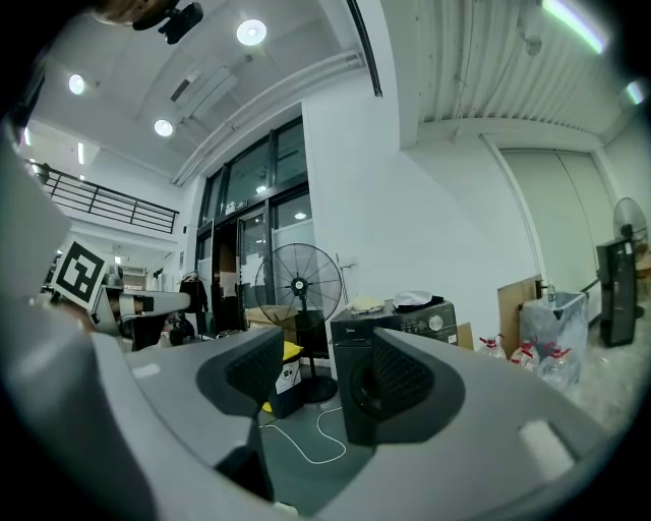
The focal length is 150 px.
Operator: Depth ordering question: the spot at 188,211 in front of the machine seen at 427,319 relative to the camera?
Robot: No.
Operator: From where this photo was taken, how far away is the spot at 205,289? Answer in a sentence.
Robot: I'd estimate 9.5 ft.
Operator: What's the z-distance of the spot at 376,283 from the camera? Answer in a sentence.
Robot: The depth is 4.5 ft.
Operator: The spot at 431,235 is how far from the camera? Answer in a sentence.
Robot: That's 4.0 ft.
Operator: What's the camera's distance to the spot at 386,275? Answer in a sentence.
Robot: It's about 4.4 ft away.
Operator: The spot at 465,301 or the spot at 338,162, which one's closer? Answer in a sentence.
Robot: The spot at 465,301 is nearer.
